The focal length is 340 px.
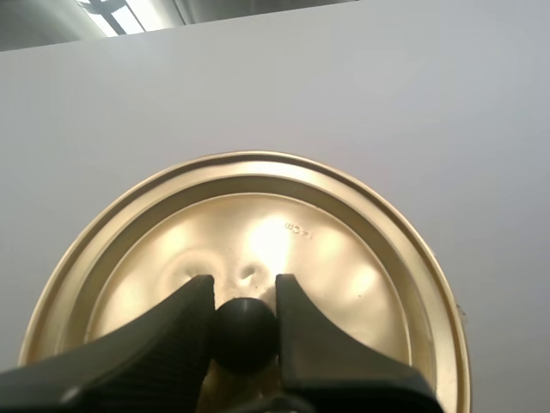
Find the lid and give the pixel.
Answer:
(344, 249)

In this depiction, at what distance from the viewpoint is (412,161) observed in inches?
13.72

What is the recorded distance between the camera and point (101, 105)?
16.15 inches

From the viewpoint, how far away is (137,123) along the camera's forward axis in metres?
0.40

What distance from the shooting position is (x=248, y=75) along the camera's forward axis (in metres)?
0.40

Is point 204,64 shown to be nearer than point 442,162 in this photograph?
No

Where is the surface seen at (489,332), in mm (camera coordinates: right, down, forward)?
(176, 107, 280)

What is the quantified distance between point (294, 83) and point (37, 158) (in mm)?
318

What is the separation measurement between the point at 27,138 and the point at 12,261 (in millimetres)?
154

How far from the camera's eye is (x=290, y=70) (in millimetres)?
400

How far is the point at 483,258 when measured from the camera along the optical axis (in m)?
0.30

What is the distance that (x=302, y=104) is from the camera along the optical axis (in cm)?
38.4

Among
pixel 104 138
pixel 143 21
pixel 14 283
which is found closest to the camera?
pixel 14 283

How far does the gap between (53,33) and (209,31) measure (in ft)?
7.39

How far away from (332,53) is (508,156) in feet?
0.74

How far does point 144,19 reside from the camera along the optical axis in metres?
2.05

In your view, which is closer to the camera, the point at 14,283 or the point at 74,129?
the point at 14,283

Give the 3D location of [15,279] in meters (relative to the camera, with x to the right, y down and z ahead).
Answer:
(-0.271, 0.075, 0.338)
